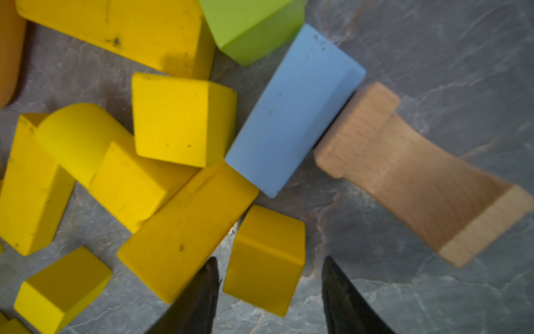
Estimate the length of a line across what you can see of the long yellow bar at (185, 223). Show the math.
Physical size ≈ 2.9 cm
Edge pixels: (163, 205), (215, 248)
Size in pixels = √((215 - 163)² + (248 - 205)²) = 67 px
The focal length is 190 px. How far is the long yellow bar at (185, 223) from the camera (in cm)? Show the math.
Depth = focal length · physical size / size in pixels = 190 · 2.9 / 67 = 8.2 cm
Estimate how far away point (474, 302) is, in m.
0.095
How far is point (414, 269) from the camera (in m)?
0.096
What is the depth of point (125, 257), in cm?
7.4
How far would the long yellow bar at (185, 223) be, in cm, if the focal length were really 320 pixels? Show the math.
Depth = focal length · physical size / size in pixels = 320 · 2.9 / 67 = 13.9 cm
